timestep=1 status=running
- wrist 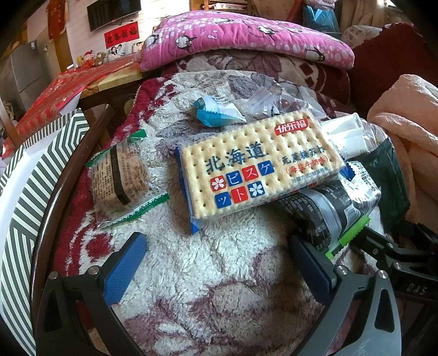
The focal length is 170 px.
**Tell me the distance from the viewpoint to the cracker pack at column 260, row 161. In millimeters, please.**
101

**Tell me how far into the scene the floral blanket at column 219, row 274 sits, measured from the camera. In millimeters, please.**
90

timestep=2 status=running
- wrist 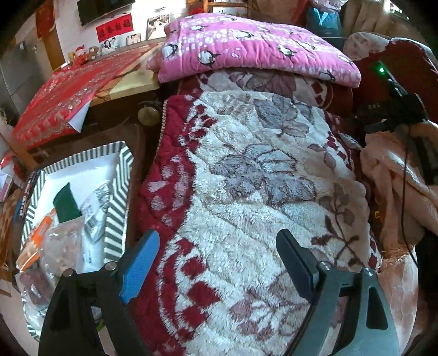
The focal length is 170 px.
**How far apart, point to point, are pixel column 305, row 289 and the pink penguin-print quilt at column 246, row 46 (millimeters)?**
415

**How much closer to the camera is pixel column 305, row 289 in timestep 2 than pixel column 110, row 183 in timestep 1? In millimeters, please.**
47

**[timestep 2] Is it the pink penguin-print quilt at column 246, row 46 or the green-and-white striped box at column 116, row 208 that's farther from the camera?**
pink penguin-print quilt

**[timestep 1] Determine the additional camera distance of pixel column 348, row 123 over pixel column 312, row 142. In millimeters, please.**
27

